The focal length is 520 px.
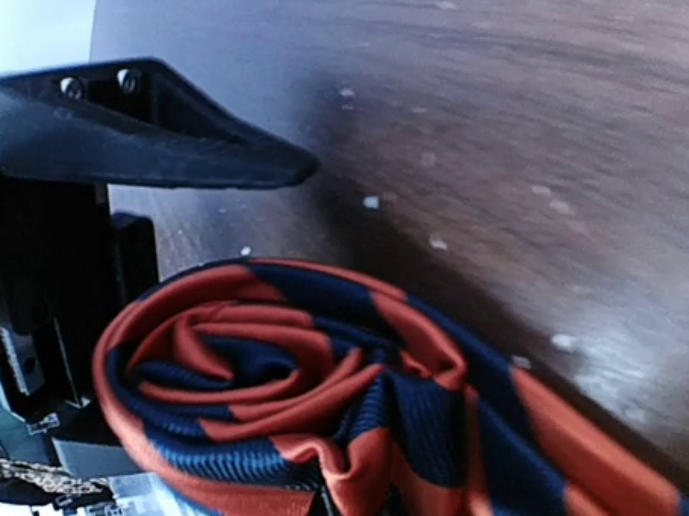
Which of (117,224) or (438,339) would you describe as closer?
(438,339)

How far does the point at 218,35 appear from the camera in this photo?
0.183m

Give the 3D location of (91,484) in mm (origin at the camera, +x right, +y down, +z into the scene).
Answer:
(-473, 431, 824)

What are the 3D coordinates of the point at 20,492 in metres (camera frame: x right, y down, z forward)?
(-0.613, 0.454, 0.775)

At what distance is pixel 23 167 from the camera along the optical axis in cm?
10.2

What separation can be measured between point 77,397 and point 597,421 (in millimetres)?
148

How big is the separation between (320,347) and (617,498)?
0.060m

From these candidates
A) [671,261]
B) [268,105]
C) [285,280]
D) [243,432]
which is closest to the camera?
[671,261]

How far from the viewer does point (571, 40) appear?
6.9 cm

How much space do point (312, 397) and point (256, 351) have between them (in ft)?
0.059

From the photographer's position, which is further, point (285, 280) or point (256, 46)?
point (256, 46)

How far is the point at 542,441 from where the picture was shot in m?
0.075

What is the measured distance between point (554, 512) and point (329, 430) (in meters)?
0.041

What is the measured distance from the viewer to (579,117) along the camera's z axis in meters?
0.070

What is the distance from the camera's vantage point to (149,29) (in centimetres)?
27.7

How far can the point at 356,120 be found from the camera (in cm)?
11.6

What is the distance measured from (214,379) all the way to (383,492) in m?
0.042

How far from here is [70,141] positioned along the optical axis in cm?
9.9

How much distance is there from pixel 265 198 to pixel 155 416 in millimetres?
83

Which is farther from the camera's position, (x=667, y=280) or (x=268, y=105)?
(x=268, y=105)

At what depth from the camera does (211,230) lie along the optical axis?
0.202m

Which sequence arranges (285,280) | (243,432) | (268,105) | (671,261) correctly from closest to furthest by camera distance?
(671,261) < (243,432) < (285,280) < (268,105)

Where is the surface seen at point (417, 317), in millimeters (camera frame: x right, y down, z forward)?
(13, 11, 94)
